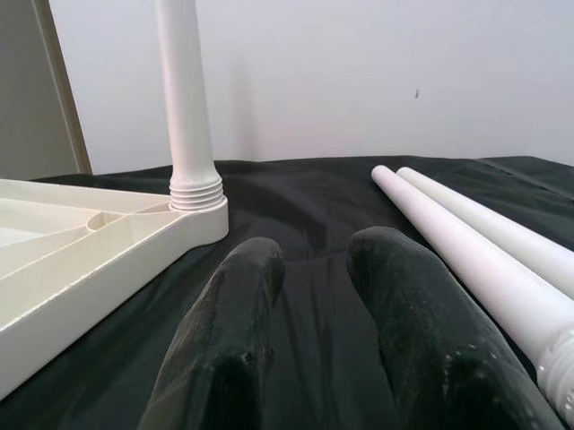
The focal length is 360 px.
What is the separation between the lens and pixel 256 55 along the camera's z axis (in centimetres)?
52.4

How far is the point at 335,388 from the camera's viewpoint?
0.495 ft

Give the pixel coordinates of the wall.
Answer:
(360, 72)

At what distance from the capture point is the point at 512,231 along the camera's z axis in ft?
0.805

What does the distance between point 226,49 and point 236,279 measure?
51.7cm

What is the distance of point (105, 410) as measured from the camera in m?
0.149

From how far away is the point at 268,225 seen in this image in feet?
1.119

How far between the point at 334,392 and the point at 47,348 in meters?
0.138

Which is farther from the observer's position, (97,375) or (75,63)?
(75,63)

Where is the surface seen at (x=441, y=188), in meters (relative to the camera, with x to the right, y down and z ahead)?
(0.150, -0.022, 0.348)

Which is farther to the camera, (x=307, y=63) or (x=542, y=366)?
(x=307, y=63)

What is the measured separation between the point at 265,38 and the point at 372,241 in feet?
1.649

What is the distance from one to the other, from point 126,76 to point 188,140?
1.097ft

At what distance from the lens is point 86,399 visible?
0.156 meters

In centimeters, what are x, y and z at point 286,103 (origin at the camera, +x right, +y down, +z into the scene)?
(0.0, -16.2, 54.3)

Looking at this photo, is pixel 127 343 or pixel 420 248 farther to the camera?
pixel 127 343

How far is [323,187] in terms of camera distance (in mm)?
425

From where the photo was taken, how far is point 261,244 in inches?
3.49
